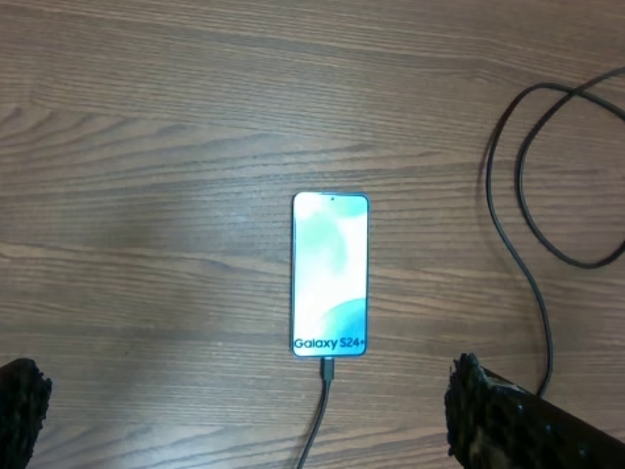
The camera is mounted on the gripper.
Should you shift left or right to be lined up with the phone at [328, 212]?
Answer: right
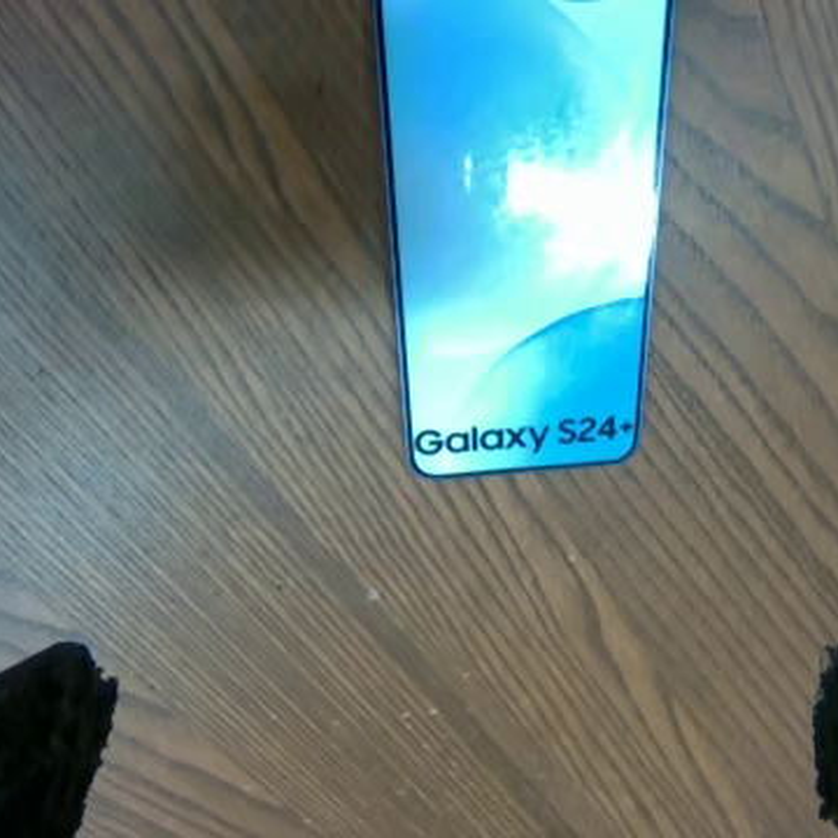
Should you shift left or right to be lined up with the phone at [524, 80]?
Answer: right
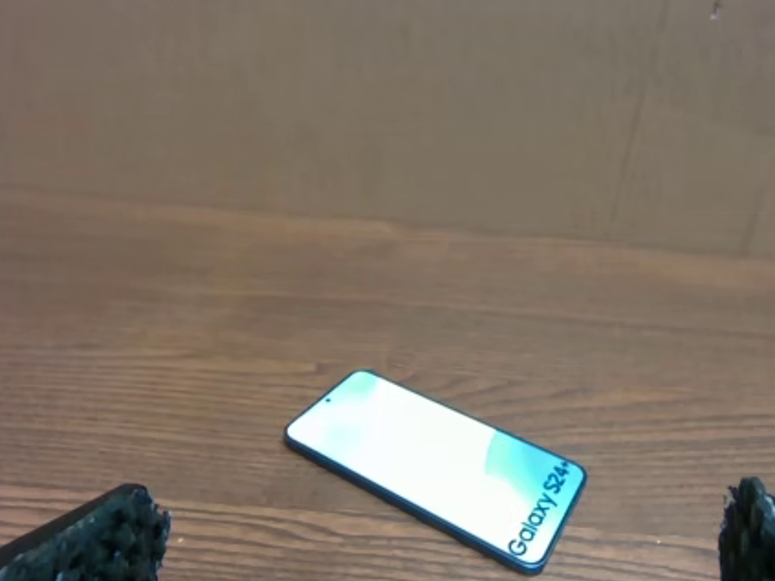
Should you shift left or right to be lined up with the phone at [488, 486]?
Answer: right
